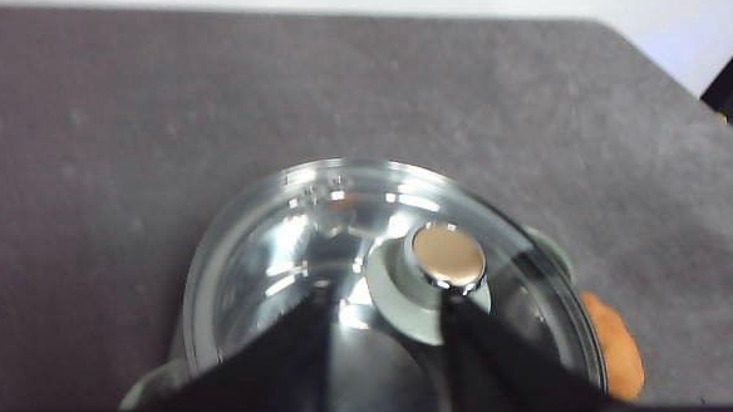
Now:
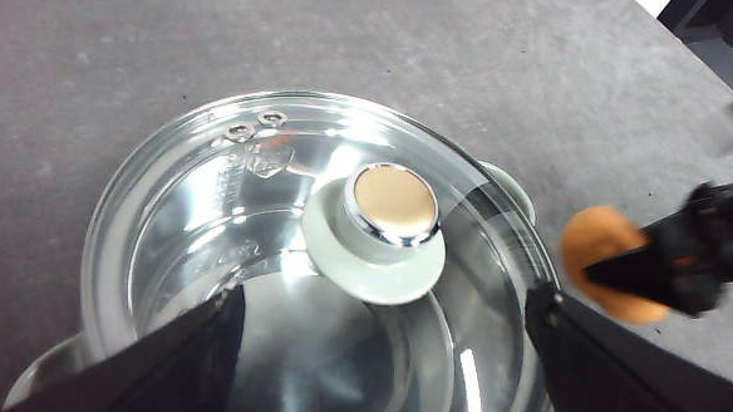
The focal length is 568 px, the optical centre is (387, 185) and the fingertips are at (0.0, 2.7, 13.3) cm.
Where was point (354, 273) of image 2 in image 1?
[411, 317]
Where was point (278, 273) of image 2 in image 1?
[336, 323]
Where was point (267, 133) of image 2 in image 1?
[335, 196]
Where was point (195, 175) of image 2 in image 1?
[272, 231]
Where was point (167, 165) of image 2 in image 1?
[251, 221]
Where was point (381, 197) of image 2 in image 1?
[436, 252]
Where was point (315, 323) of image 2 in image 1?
[369, 370]
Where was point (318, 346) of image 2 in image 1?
[372, 391]
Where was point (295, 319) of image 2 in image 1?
[352, 366]
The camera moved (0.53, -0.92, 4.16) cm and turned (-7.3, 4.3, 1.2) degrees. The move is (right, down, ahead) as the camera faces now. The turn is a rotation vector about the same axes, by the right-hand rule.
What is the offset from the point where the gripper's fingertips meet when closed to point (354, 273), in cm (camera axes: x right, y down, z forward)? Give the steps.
Same point in image 1: (411, 317)
Lens distortion: small
Without the rotation = (411, 317) rotated by (7.3, -4.3, -1.2) degrees = (370, 242)
Disparity in y = 242 − 273 = -31 px
Pixels from centre = 242 − 185 = 57 px
Depth = (focal length × move down − pixels from centre × move ahead) / disparity = (568 × (-0.92) − 57 × 4.16) / (-31) = (-522.56 − 237.12) / (-31) = -759.68 / (-31) = 24.5 cm
Right of the camera = (x − centre x) × depth / focal length = (354 − 387) × 24.5 / 568 = -1.4 cm
Down from the camera = (y − centre y) × depth / focal length = (273 − 185) × 24.5 / 568 = 3.8 cm
Offset = (right, down, depth) − fingertips = (-1.4, 3.8, 24.5) − (0.0, 2.7, 13.3) = (-1.4, 1.1, 11.2) cm
Between the fingers? no
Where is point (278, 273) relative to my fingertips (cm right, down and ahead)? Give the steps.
Same point in image 1: (336, 323)
Lens distortion: small
Without the rotation = (336, 323) rotated by (7.3, -4.3, -1.2) degrees = (296, 251)
Disparity in y = 251 − 273 = -22 px
Pixels from centre = 251 − 185 = 66 px
Depth = (focal length × move down − pixels from centre × move ahead) / disparity = (568 × (-0.92) − 66 × 4.16) / (-22) = (-522.56 − 274.56) / (-22) = -797.12 / (-22) = 36.2 cm
Right of the camera = (x − centre x) × depth / focal length = (278 − 387) × 36.2 / 568 = -6.9 cm
Down from the camera = (y − centre y) × depth / focal length = (273 − 185) × 36.2 / 568 = 5.6 cm
Offset = (right, down, depth) − fingertips = (-6.9, 5.6, 36.2) − (0.0, 2.7, 13.3) = (-6.9, 2.9, 22.9) cm
Between the fingers? no
